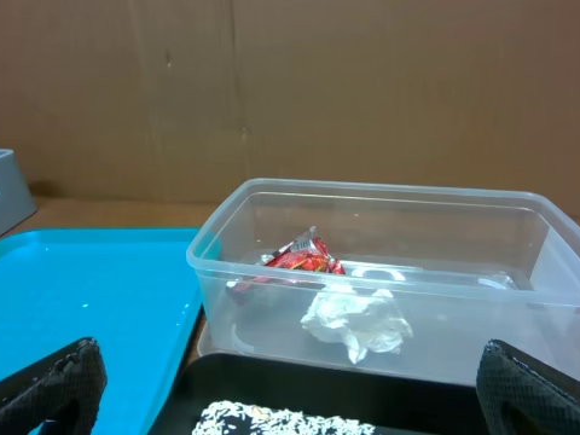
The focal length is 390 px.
Q1. How much farther off is the spot at pixel (50, 115) than the spot at pixel (338, 268)? Measure in centimetres. A rough figure will do.
A1. Around 21 centimeters, I think.

Q2. Let me check the distance from the spot at pixel (271, 386) to the spot at pixel (338, 268). Measure in centimetres. A rough figure will do.
A2. That's roughly 17 centimeters.

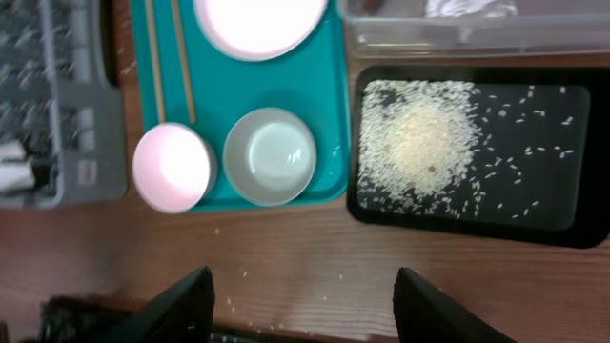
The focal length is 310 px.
Q3. How much farther off is the spot at pixel (23, 228) than the spot at pixel (398, 159)? Measure in centimetres. A rough figure will do.
A3. Around 17 centimeters, I think.

Q4. Let me check the distance from the spot at pixel (398, 159) to the spot at pixel (501, 30). Measure in centimetres. A rough figure will do.
A4. That's roughly 17 centimeters.

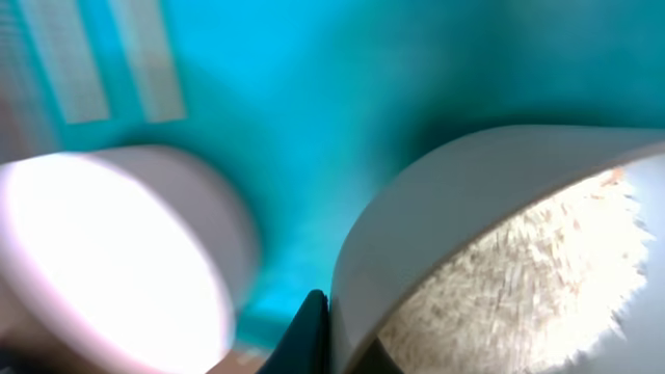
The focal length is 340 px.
Q5. How much farther off is the spot at pixel (296, 174) than the spot at pixel (339, 279)? Measure in centimetres. A rough figure will do.
A5. Around 7 centimeters, I think.

Q6. Let me check the distance from the spot at pixel (144, 59) to the spot at pixel (549, 224). Measure in centimetres. A rough figure will do.
A6. That's roughly 18 centimeters.

